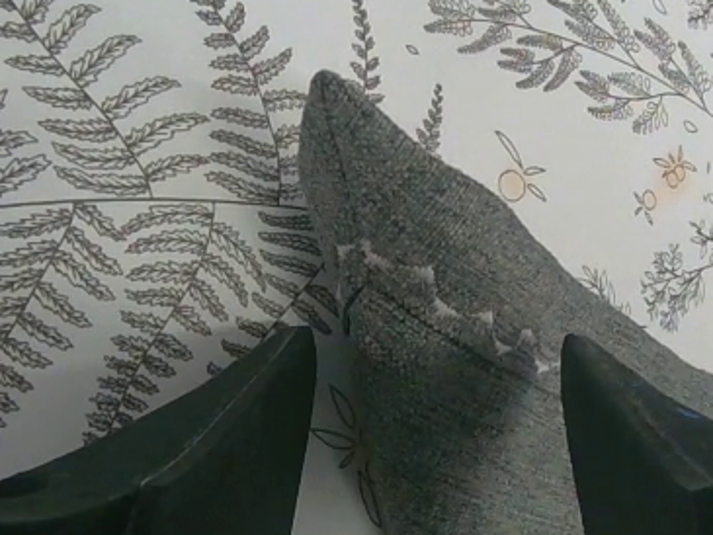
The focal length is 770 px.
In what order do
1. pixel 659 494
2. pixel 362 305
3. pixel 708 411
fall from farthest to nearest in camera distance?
1. pixel 708 411
2. pixel 362 305
3. pixel 659 494

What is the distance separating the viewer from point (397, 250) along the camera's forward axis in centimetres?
14.2

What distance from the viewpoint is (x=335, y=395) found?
16.0 cm

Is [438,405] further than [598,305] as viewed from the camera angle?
No

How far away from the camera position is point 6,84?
13.1 cm

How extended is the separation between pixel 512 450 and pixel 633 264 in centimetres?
7.1

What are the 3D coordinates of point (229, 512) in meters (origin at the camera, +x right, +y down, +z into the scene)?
(-0.015, 0.030, 0.097)

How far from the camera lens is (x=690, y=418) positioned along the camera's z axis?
0.095 meters

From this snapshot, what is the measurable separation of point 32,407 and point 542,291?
10.5 cm

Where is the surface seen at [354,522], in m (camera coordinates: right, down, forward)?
(0.000, 0.053, 0.161)

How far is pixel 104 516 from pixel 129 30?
0.327ft

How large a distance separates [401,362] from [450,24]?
0.080 metres

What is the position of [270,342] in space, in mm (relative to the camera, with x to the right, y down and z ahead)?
(-15, 13, 138)

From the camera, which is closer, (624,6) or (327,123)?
(327,123)

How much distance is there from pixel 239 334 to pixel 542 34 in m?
0.108

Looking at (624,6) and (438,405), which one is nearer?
(438,405)

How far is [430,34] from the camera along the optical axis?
0.569 ft

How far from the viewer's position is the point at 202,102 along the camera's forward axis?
0.147m

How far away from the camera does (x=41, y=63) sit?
13.3cm

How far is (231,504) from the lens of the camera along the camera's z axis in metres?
0.098

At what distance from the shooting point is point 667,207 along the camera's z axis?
21.5 centimetres

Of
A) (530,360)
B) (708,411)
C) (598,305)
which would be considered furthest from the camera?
(708,411)

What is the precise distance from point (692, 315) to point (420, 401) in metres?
0.110
